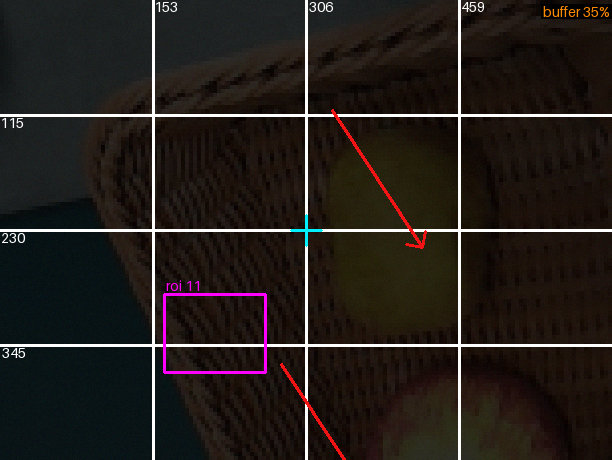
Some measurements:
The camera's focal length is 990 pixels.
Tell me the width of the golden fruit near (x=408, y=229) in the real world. 2.0 inches
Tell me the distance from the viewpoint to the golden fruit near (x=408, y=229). 12.4 inches
